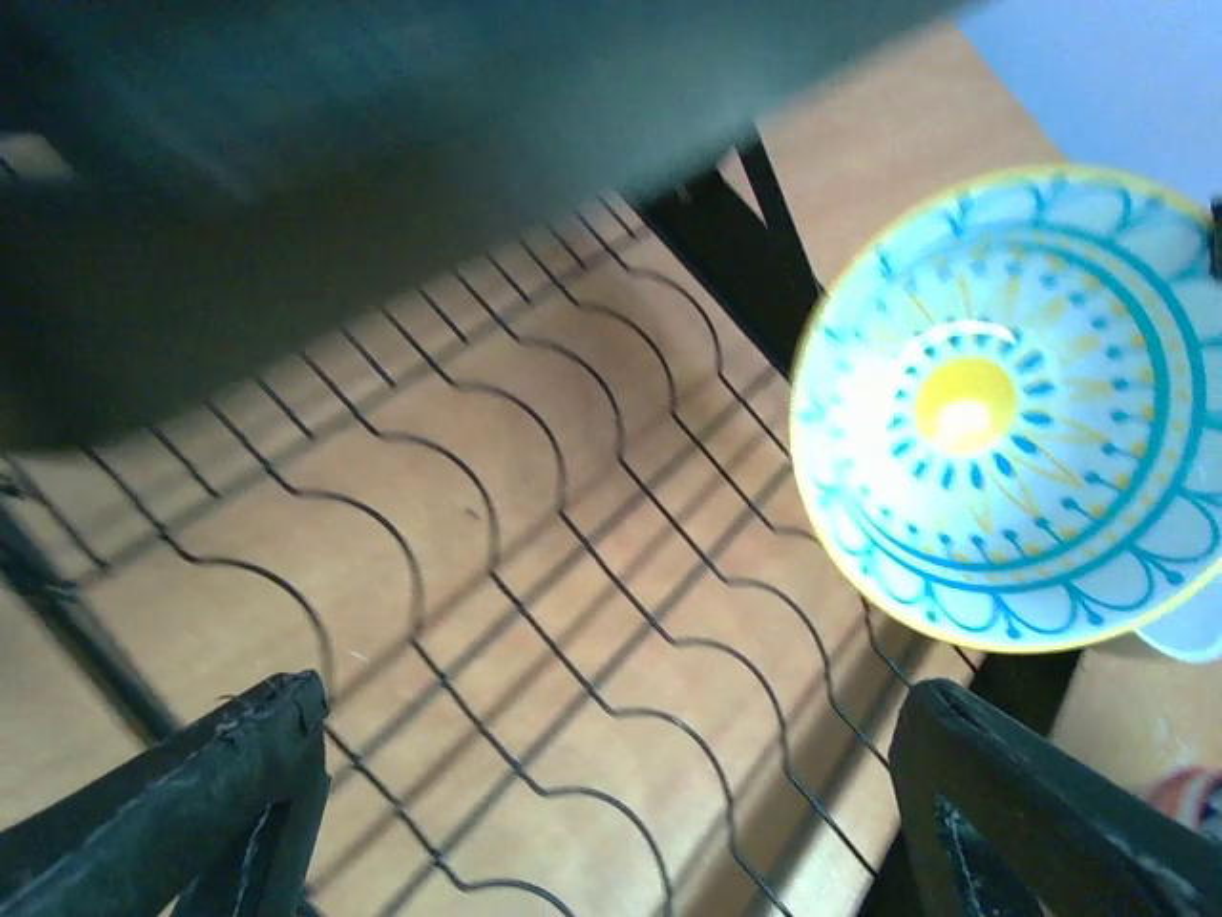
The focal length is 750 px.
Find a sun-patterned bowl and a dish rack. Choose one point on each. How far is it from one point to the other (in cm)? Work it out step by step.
Sun-patterned bowl: at (1007, 405), depth: about 21.7 cm
Dish rack: at (506, 507), depth: about 29.6 cm
Difference across the image: about 16.0 cm
Depth difference = 29.6 - 21.7 = 7.9 cm
Straight-line distance = sqrt(difference across the image^2 + depth difference^2) = sqrt(16.0^2 + 7.9^2) = 17.8 cm
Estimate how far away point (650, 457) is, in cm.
33.2
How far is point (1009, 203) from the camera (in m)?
0.183
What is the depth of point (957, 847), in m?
0.080
